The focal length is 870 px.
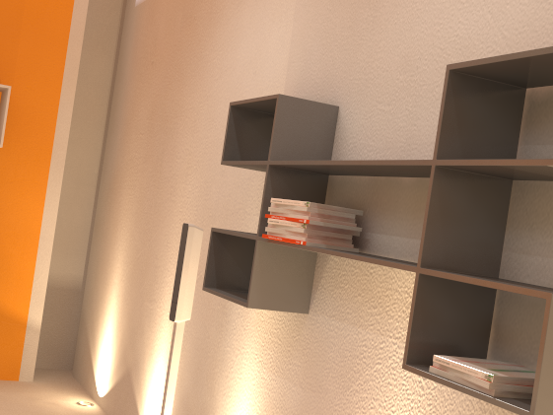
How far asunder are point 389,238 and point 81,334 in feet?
13.6

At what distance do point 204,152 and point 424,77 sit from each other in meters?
1.96

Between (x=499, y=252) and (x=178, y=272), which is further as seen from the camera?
(x=178, y=272)

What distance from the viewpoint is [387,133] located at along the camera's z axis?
117 inches

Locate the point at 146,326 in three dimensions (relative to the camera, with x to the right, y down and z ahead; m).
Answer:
(-0.76, 0.70, 5.06)

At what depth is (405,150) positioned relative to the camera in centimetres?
285

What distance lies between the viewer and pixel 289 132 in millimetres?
3217

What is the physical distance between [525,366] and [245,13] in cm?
262

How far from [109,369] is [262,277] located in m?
2.77

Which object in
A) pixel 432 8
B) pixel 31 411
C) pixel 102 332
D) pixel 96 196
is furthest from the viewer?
pixel 96 196

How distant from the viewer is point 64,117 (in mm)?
6154

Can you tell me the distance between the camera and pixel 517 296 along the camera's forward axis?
2277 millimetres

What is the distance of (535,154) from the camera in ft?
7.52

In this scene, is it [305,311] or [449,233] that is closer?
[449,233]

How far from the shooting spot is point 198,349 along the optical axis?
426cm

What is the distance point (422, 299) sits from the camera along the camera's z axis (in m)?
2.25

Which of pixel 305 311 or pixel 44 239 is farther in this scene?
pixel 44 239

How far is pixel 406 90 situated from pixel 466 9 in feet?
1.14

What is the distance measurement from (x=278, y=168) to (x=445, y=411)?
3.70ft

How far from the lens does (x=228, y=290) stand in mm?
3632

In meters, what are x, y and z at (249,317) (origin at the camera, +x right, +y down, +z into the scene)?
(-0.12, 0.48, 3.76)

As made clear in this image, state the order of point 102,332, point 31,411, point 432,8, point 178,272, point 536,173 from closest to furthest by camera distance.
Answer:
point 536,173
point 432,8
point 178,272
point 31,411
point 102,332

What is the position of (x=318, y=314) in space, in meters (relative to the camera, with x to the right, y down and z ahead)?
(0.16, 0.39, 3.21)
